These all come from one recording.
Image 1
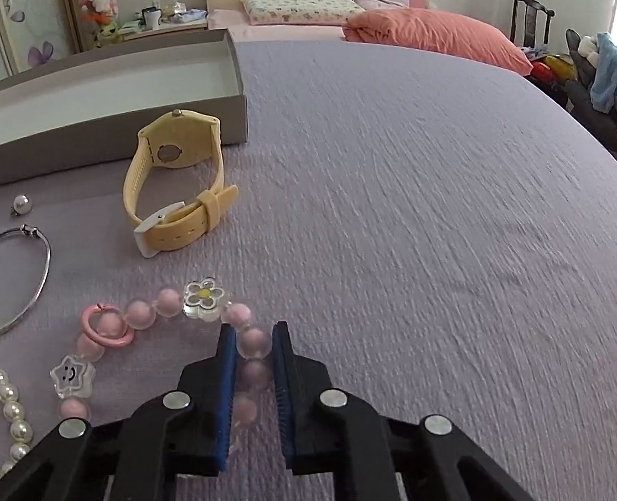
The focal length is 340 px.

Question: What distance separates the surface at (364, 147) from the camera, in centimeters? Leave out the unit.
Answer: 22.3

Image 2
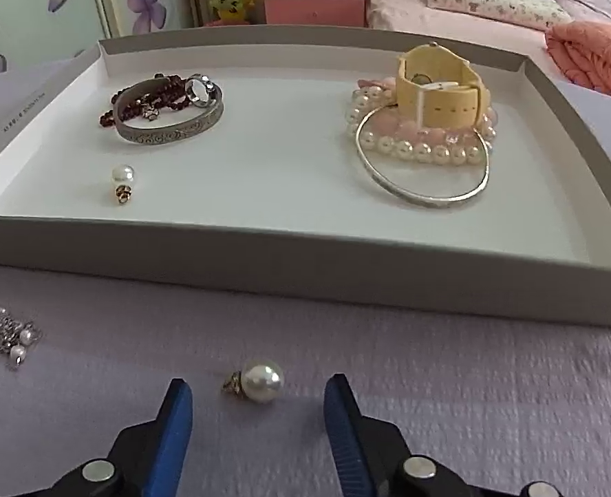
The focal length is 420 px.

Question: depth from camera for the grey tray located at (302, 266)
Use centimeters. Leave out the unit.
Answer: 13.4

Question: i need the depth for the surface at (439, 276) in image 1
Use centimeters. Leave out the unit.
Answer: 15.7

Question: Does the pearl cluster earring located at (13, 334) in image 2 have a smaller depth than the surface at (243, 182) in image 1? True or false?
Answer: true

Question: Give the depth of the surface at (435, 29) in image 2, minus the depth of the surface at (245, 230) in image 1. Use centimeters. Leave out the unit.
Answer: 107.4

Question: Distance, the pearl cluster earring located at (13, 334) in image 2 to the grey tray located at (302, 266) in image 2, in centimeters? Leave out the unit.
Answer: 11.4

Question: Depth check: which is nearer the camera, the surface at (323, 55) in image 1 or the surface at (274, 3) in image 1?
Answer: surface at (323, 55) in image 1

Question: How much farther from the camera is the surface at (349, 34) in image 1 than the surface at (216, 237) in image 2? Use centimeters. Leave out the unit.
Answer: 121.4

